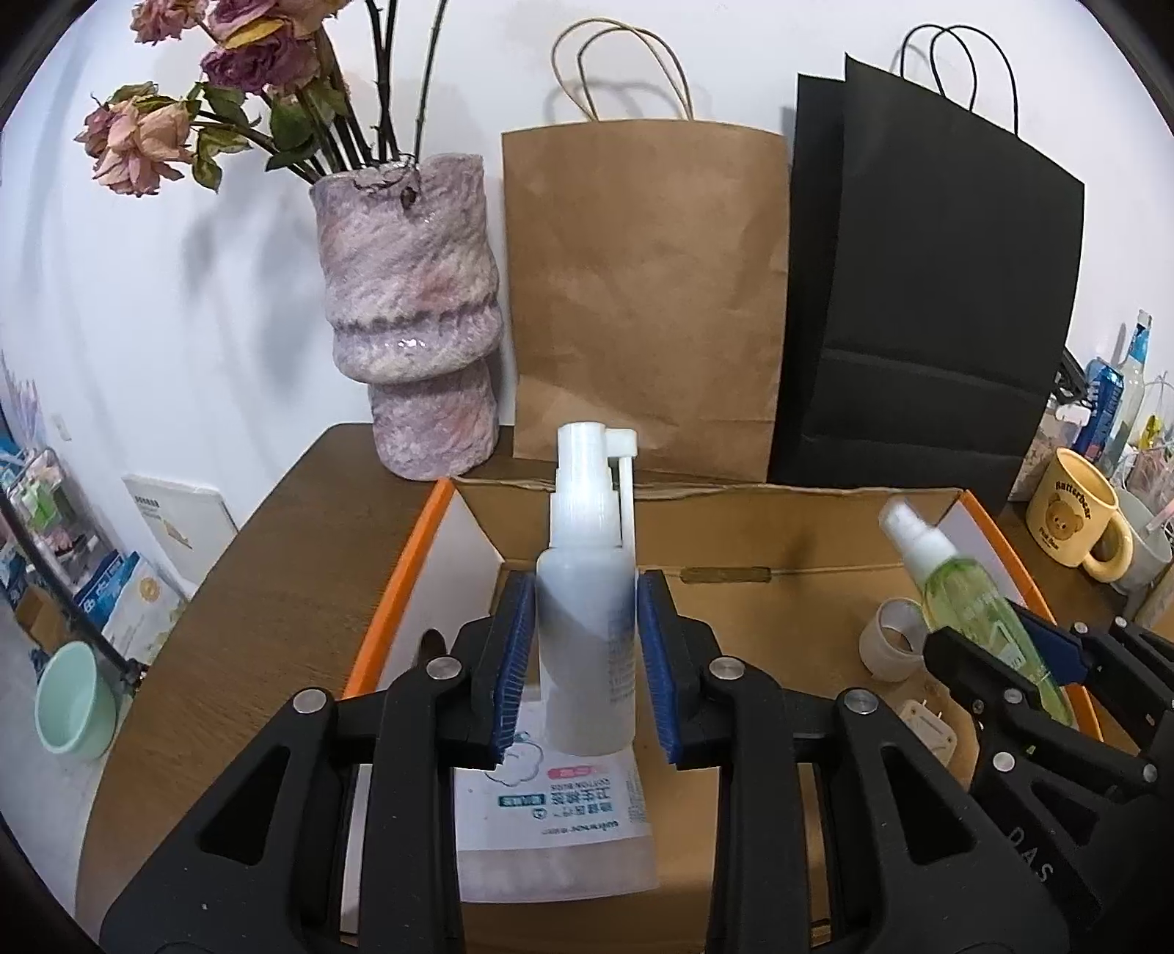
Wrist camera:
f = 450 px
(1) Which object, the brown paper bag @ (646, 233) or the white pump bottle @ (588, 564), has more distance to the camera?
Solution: As for the brown paper bag @ (646, 233) and the white pump bottle @ (588, 564), the farther away is the brown paper bag.
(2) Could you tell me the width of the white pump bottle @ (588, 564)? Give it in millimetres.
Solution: In reality, the white pump bottle @ (588, 564) is 24 mm wide.
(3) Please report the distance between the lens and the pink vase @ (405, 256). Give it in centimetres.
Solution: Looking through the camera, the pink vase @ (405, 256) is about 23.3 cm away.
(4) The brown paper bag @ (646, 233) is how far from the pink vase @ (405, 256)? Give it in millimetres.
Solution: The real-world distance between the pink vase @ (405, 256) and the brown paper bag @ (646, 233) is approximately 153 mm.
